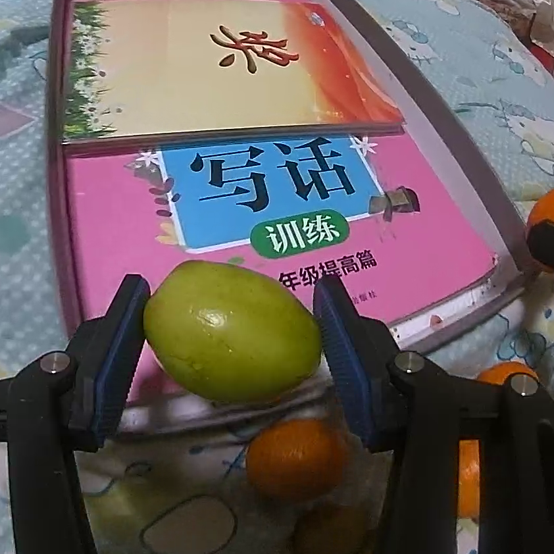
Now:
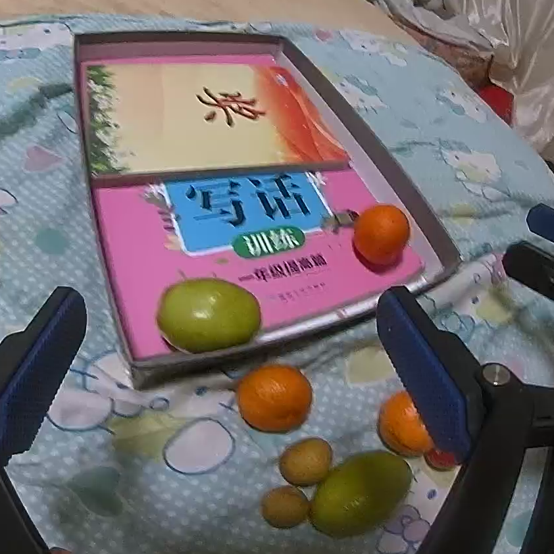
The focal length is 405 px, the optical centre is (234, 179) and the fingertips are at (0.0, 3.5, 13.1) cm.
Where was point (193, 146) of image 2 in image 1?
[202, 99]
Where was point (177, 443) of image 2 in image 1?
[161, 526]
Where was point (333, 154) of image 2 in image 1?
[384, 113]
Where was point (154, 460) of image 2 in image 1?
[129, 545]
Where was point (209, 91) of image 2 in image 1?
[227, 29]
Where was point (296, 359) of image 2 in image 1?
[327, 410]
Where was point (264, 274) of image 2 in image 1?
[292, 280]
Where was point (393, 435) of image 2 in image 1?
[457, 502]
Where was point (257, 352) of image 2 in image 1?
[274, 409]
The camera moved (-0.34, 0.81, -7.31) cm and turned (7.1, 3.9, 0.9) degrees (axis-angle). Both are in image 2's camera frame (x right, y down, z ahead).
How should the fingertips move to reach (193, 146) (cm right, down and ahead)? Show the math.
Same point in image 1: (202, 99)
Lens distortion: small
With the camera's turn undone = (202, 99) rotated by (-7.1, -3.9, -0.9) degrees = (174, 150)
Parallax in x = 174 − 193 = -19 px
Pixels from centre = 174 − 234 = -60 px
Depth = (focal length × move right − pixels from centre × move ahead) / parallax = (405 × (-0.34) − (-60) × (-7.31)) / (-19) = (-137.7 − 438.6) / (-19) = -576.3 / (-19) = 30.3 cm
Right of the camera = (x − centre x) × depth / focal length = (193 − 234) × 30.3 / 405 = -3.1 cm
Down from the camera = (y − centre y) × depth / focal length = (146 − 179) × 30.3 / 405 = -2.5 cm
From the fingertips = (right, down, depth) − fingertips = (-3.1, -2.5, 30.3) − (0.0, 3.5, 13.1) = (-3.1, -6.0, 17.2) cm
Between the fingers? no
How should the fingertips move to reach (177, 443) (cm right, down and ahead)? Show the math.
Same point in image 1: (161, 526)
Lens distortion: too large to triangulate
Estimated depth ≈ 15.0 cm
Right of the camera ≈ -2.5 cm
Down from the camera ≈ 11.6 cm
From the fingertips = (right, down, depth) − fingertips = (-2.5, 11.6, 15.0) − (0.0, 3.5, 13.1) = (-2.5, 8.1, 1.9) cm
Between the fingers? no
